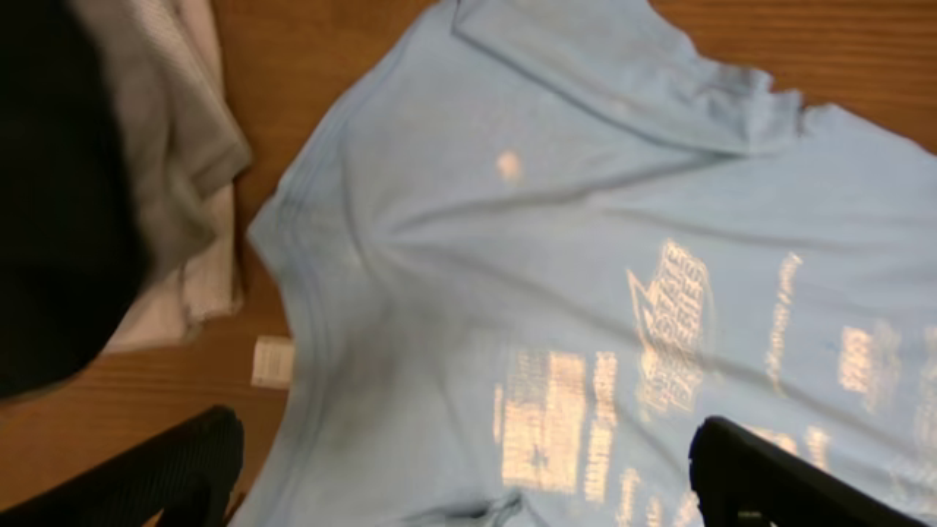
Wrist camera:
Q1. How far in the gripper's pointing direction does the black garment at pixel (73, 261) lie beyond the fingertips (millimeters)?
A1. 100 mm

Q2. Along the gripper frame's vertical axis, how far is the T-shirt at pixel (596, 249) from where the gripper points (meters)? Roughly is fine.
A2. down by 0.05 m

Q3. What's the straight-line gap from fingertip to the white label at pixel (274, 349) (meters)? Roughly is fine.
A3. 0.23 m

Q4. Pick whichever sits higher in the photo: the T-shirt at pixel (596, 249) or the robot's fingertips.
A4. the T-shirt at pixel (596, 249)

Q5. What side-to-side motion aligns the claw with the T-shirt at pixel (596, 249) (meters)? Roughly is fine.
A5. right by 0.08 m

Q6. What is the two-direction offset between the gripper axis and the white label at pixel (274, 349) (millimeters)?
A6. left by 118 mm / down by 99 mm

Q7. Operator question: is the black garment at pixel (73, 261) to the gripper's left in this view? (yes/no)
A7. yes

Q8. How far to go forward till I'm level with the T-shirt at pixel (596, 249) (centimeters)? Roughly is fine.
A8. 21 cm

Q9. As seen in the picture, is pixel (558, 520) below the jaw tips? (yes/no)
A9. yes

